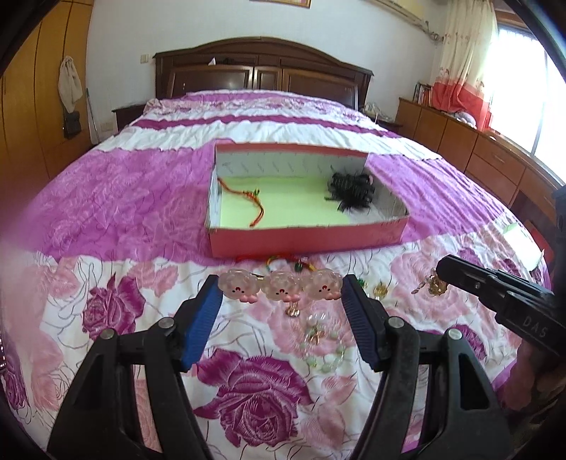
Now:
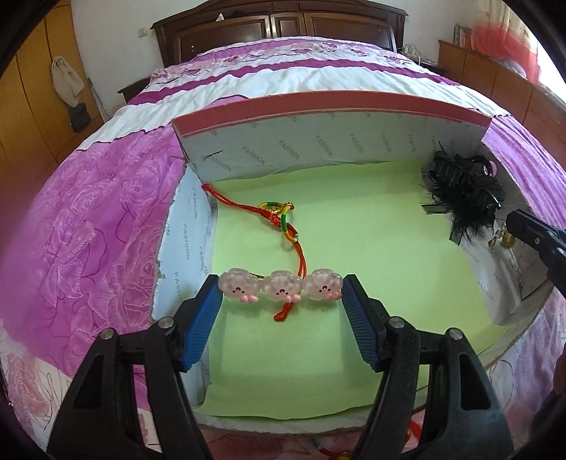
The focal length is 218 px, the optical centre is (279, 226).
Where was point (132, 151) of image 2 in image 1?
[155, 160]
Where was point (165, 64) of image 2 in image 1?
[158, 96]
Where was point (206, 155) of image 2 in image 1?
[223, 163]
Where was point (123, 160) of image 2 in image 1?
[150, 164]
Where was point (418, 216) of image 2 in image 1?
[321, 201]
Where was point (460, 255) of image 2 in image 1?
[343, 217]
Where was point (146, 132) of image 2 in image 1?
[161, 150]
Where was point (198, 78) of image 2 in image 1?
[191, 117]
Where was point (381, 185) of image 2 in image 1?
[303, 189]
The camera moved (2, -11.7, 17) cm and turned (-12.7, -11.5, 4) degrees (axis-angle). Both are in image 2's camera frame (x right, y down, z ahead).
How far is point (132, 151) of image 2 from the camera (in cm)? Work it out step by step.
Same point in image 1: (155, 160)
Lens distortion: too large to triangulate
Estimated depth ≈ 27.8 cm
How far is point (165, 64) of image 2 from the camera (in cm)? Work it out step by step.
Same point in image 1: (158, 96)
Lens distortion: too large to triangulate
Estimated depth ≈ 122.2 cm
